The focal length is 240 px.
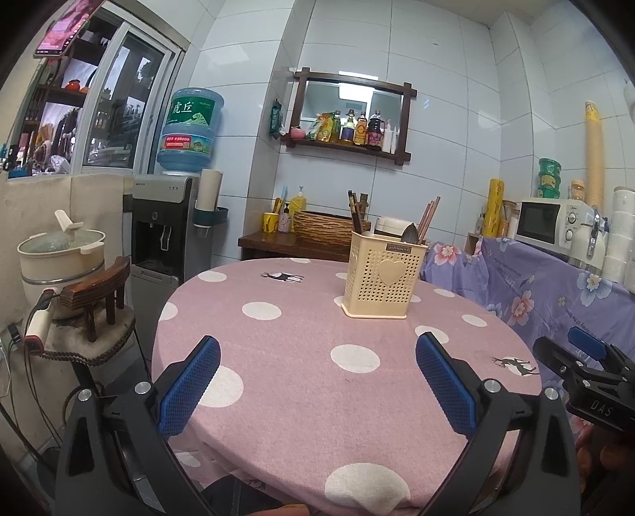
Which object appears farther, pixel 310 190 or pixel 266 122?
pixel 310 190

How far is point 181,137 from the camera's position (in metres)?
0.79

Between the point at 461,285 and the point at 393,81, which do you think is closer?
the point at 461,285

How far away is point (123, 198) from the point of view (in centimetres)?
78.7

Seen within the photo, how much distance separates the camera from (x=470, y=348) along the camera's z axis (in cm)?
37.2

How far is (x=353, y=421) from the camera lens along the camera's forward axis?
0.688 ft

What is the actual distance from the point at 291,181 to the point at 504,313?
53.66 inches

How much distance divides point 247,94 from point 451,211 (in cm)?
136.6

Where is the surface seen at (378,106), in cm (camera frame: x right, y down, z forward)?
(37.7, -100.3, 125.8)

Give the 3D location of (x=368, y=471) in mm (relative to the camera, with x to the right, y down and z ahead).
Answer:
(43, 174, 149)

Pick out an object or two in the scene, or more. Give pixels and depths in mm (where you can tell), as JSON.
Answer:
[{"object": "water dispenser", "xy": [167, 230]}, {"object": "small wooden stool", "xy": [95, 302]}, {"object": "pot", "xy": [60, 254]}, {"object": "cream perforated utensil holder", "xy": [380, 276], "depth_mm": 437}, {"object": "round pink polka-dot table", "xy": [302, 381], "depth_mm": 263}]

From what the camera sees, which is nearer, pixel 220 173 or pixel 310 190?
pixel 220 173

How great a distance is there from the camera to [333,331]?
1.286 feet

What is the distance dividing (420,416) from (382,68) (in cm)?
177.2

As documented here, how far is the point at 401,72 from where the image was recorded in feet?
3.79

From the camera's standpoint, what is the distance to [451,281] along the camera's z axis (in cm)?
94.1

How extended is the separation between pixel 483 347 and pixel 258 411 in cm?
41.8

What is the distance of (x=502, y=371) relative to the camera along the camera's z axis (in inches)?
11.59
